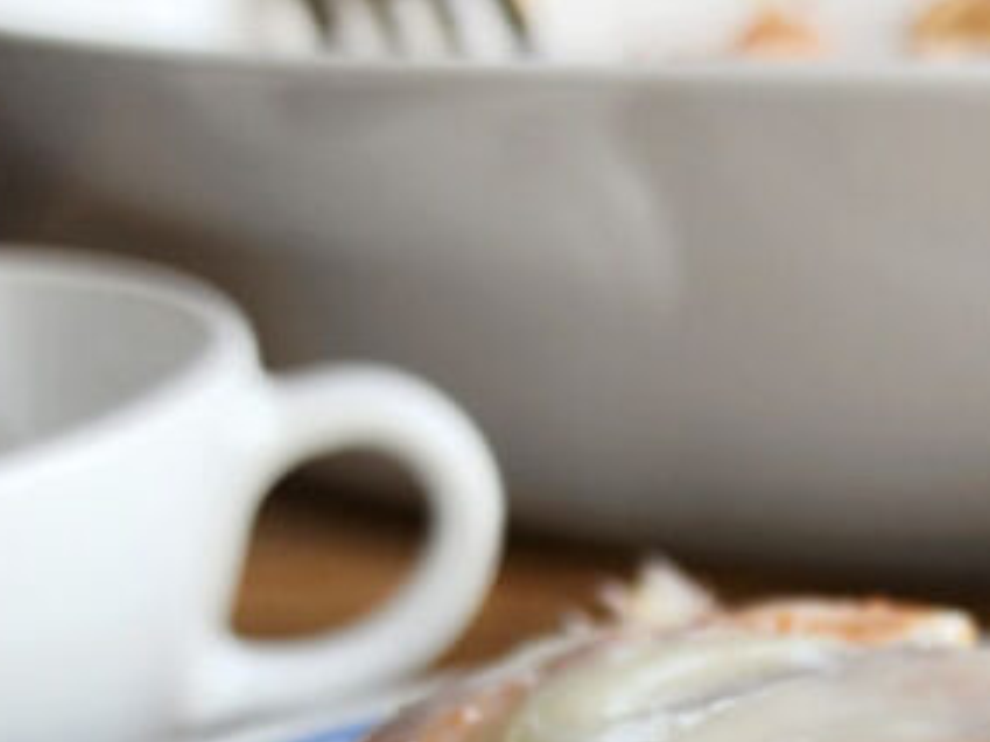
Prompt: open gripper how much for the mug handle? Roughly is fine. Don't use digits.
Response: twenty-seven millimetres

Prompt: depth of the mug handle
Roughly is fine. Don't use digits.
Response: three hundred seventy-two millimetres

